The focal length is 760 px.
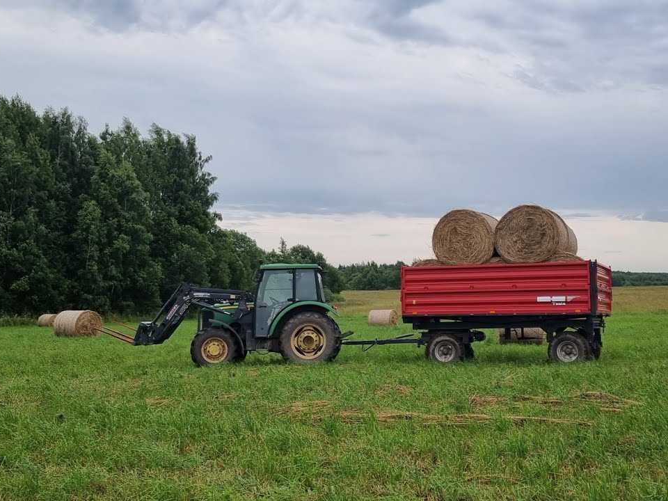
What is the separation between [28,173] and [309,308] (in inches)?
1018

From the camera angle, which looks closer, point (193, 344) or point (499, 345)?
point (193, 344)

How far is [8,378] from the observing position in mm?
12137

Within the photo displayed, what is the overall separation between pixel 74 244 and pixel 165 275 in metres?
7.19

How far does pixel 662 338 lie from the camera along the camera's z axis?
775 inches

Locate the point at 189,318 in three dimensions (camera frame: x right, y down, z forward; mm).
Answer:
(-8077, 3800, 42788)

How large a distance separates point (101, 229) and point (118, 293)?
3746 mm

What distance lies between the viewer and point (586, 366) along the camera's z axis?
39.8 ft

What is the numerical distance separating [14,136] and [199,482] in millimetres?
36025

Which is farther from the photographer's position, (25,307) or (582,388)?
(25,307)

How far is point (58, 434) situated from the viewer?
715cm

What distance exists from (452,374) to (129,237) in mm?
30266

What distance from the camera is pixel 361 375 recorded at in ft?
37.6

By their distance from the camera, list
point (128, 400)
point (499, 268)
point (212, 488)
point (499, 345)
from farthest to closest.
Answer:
point (499, 345) → point (499, 268) → point (128, 400) → point (212, 488)

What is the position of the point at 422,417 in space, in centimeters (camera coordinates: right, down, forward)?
(89, 167, 760)

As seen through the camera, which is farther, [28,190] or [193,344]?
[28,190]

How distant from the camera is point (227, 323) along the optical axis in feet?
46.9

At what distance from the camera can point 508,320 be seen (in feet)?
44.2

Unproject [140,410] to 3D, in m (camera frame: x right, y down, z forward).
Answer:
(-2.10, 1.74, 8.28)

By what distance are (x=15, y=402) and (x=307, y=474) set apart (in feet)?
17.2

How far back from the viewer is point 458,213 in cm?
1337

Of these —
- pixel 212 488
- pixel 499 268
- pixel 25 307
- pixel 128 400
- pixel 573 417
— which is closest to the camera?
pixel 212 488

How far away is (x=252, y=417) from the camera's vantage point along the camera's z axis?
25.5ft
